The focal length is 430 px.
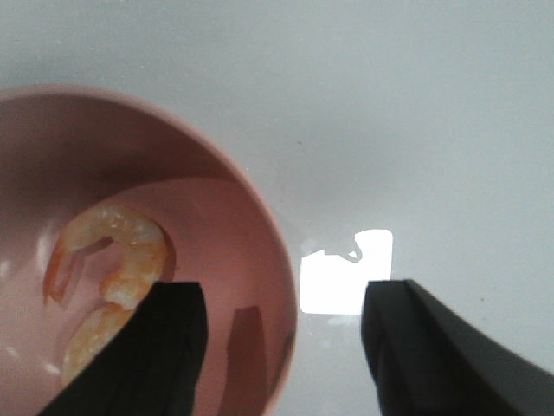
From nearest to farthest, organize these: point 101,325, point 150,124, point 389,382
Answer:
point 389,382 < point 150,124 < point 101,325

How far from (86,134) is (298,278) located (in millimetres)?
106

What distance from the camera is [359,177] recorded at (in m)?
0.19

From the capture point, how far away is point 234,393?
0.15 meters

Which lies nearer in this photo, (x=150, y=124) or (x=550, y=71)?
(x=150, y=124)

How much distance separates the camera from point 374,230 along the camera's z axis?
0.626 ft

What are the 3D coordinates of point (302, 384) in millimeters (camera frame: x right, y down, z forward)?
(13, 87, 201)

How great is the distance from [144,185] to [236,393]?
0.09 meters

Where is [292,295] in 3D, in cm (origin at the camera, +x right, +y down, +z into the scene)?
(0.6, 3.1, 13.3)

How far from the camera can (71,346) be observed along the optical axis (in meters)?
0.18

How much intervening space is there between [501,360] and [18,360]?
0.17 metres

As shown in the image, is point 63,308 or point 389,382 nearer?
point 389,382

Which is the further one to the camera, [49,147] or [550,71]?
[550,71]

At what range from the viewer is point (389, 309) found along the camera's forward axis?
97 millimetres

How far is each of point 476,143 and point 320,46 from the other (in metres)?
0.08

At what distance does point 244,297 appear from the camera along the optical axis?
0.16 meters

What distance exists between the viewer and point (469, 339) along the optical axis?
81mm

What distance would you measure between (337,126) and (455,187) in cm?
5.9

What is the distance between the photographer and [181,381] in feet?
0.28

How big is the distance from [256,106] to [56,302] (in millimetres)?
118

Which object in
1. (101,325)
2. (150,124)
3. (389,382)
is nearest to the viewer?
(389,382)

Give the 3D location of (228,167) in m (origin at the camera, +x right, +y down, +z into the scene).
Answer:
(-0.016, -0.010, 0.147)

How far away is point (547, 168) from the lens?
0.621ft
